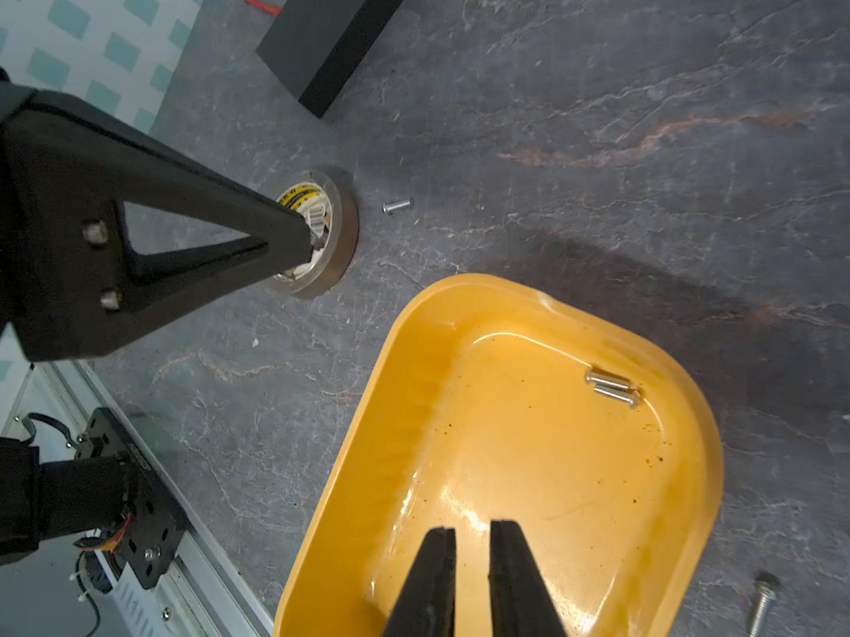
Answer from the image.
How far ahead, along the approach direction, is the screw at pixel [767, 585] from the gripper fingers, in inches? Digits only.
2.1
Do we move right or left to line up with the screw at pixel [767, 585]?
right
